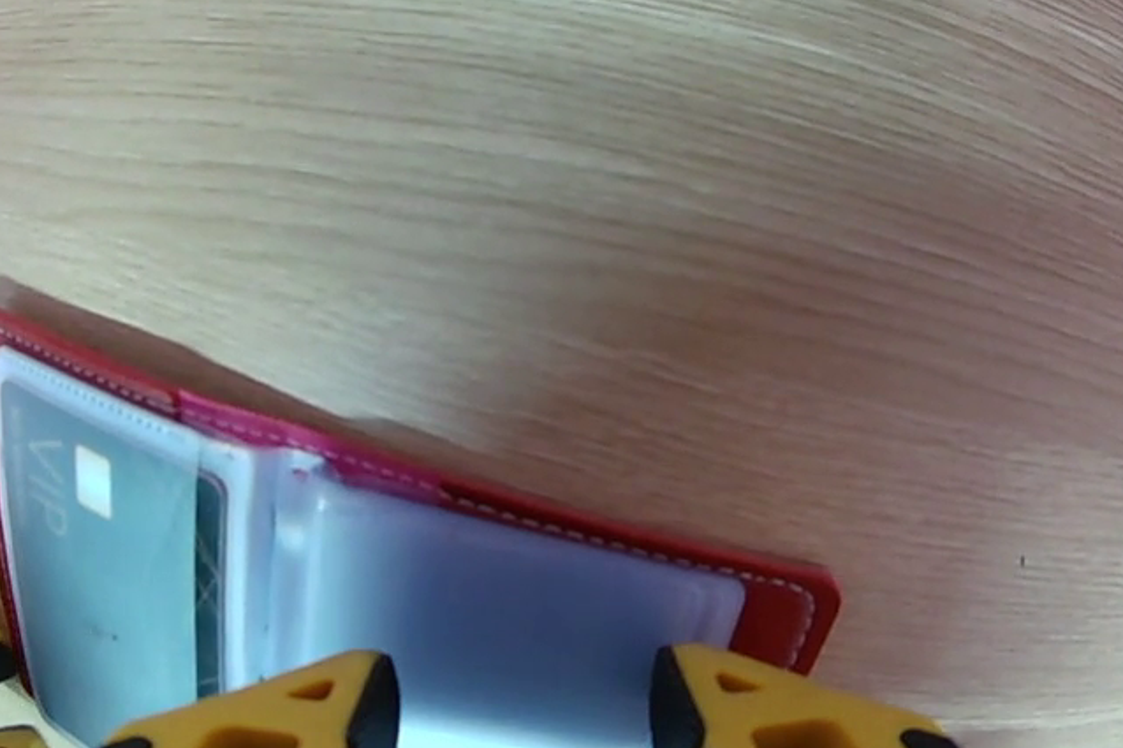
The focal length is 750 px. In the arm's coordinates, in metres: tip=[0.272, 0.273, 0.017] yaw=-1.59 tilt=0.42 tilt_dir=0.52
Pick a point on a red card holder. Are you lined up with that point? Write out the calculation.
Red card holder: at (791, 599)
Spot straight below the gripper: (539, 666)
Gap right in the image ~ 0.035 m
Gap up in the image ~ 0.009 m
Image right, in the arm's axes = (cos(yaw), sin(yaw)) = (cos(-1.59), sin(-1.59)) = (-0.019, -1.000)
Image up, in the arm's axes = (-sin(yaw), cos(yaw)) = (1.000, -0.019)
Move = gap right * image right + gap up * image up = 0.035 * (-0.019, -1.000) + 0.009 * (1.000, -0.019) = (0.008, -0.035) m
New position = tip + move = (0.272, 0.273) + (0.008, -0.035) = (0.280, 0.238) m
Distance to move = sqrt(0.008**2 + (-0.035)**2) = 0.036 m
Lined up (within 0.02 m)? 0.036 >= 0.02, so no
